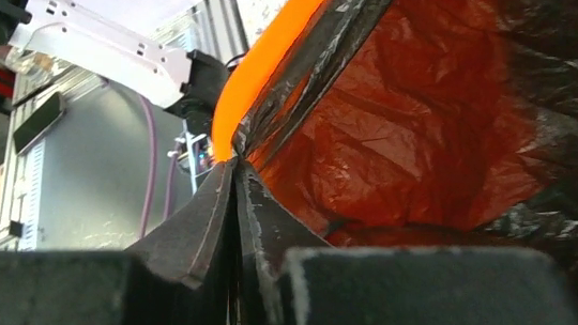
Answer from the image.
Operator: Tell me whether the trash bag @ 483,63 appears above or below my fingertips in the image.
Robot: In the image, the trash bag @ 483,63 is above the fingertips.
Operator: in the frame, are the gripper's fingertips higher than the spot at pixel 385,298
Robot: Yes.
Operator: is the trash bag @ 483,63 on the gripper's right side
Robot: yes
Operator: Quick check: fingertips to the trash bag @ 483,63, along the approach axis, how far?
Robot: It's 4.5in.
